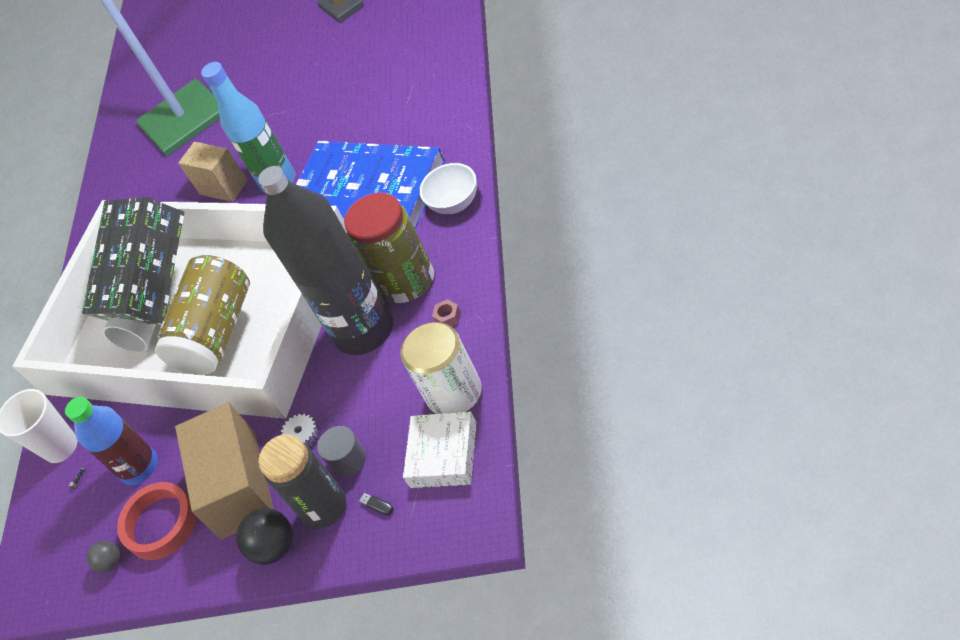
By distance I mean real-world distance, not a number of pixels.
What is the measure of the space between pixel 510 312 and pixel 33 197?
159.5 cm

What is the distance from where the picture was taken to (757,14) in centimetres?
301.6

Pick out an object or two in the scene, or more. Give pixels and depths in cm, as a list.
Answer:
- nut (444, 309): 153.4 cm
- box (133, 260): 156.7 cm

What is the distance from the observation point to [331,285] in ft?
4.65

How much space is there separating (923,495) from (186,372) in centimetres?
138.6

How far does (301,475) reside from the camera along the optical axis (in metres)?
1.30

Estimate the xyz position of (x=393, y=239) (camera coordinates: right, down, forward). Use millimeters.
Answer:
(-111, -103, 1468)

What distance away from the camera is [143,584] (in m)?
1.42

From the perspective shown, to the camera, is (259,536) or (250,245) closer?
(259,536)

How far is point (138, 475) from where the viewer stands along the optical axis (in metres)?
1.50

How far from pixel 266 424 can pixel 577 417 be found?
3.492 feet

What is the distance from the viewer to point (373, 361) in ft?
5.00

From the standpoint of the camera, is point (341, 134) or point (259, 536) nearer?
point (259, 536)

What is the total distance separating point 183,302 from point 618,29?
6.380 ft

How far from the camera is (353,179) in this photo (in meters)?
1.69

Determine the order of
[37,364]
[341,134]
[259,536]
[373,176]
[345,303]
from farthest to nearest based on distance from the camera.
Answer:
[341,134], [373,176], [37,364], [345,303], [259,536]

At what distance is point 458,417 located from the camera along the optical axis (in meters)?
1.40

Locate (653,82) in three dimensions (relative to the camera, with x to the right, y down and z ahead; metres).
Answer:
(0.450, -0.615, 2.972)
